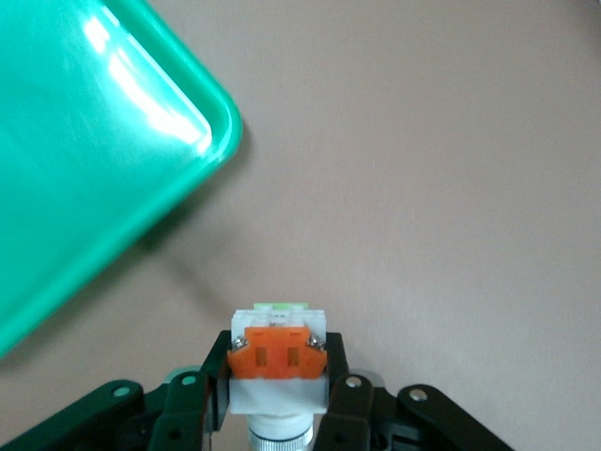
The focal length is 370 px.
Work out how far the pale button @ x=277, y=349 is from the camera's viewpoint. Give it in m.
0.129 m
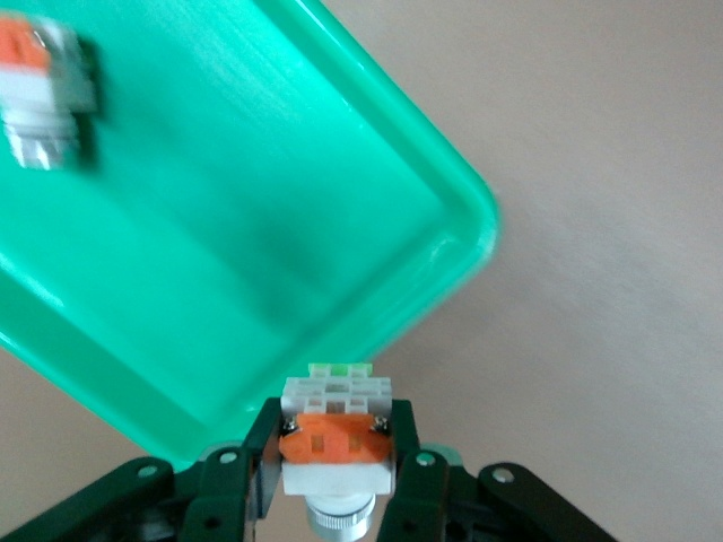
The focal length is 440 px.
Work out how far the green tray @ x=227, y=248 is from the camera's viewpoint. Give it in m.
0.240 m
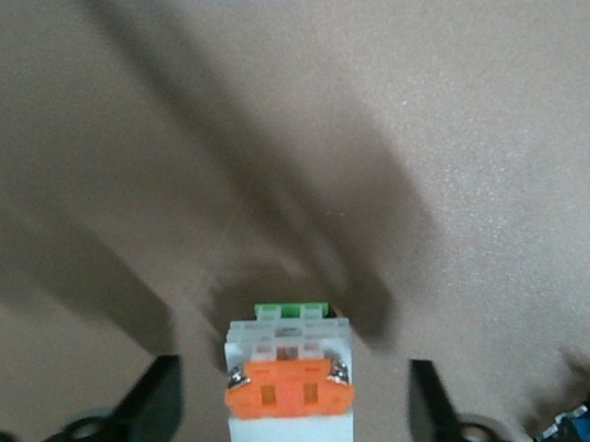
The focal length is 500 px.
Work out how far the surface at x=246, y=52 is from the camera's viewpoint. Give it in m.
0.130 m
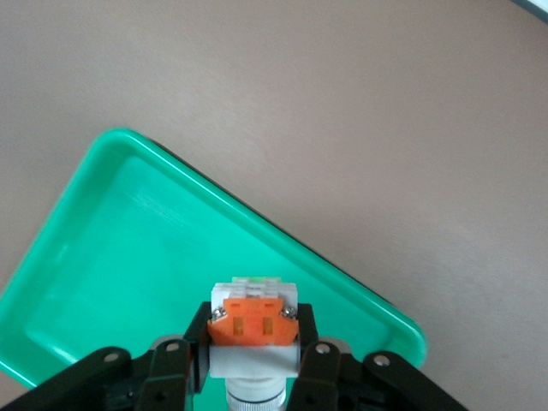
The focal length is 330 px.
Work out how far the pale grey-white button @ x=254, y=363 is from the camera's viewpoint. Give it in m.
0.133 m
